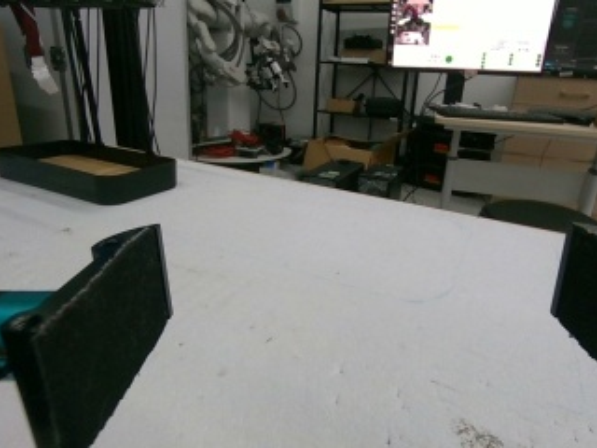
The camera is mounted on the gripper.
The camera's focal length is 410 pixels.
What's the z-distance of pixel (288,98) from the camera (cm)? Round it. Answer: 352 cm
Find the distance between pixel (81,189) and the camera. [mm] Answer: 406 mm
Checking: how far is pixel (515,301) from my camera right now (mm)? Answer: 258 mm
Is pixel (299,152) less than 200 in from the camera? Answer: yep
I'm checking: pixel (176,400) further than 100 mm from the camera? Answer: yep
